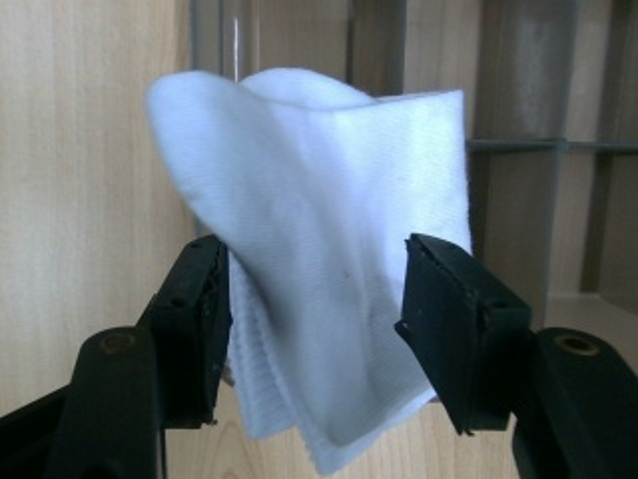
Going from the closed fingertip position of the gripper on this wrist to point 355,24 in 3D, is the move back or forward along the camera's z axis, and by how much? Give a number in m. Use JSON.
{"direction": "forward", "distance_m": 0.085}

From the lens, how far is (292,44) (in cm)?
19.6

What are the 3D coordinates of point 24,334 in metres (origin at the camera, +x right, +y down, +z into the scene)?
(-0.147, 0.047, 0.203)

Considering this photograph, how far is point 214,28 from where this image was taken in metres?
0.118

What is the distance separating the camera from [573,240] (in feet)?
0.731

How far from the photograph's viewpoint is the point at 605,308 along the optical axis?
21.2 cm

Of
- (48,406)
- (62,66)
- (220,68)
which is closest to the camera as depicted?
(48,406)

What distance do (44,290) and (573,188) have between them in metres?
0.262

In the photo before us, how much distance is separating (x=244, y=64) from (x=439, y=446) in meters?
0.216

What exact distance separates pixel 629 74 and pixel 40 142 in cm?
27.4

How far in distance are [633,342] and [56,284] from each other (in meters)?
0.250

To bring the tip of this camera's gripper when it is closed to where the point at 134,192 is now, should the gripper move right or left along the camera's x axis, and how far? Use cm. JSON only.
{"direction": "left", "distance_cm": 8.6}

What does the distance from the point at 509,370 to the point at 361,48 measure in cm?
16.6

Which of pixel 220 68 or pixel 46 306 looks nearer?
pixel 220 68

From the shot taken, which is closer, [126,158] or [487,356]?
[487,356]

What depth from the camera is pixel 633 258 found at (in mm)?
206

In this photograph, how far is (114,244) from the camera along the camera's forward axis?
0.661ft

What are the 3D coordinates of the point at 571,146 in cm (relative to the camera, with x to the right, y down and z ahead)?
(9.4, -3.5, 17.1)

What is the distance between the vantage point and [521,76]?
0.624 feet

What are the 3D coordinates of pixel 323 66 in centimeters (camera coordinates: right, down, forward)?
(0.2, -7.9, 19.9)

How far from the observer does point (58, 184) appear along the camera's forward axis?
194mm

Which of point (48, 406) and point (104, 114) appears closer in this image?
point (48, 406)

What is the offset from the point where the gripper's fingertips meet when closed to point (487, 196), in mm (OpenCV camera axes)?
(81, -27, 101)

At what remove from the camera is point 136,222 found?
201 mm

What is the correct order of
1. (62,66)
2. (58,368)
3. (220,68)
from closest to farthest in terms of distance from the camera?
(220,68), (62,66), (58,368)

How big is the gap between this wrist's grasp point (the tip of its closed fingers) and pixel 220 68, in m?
0.056
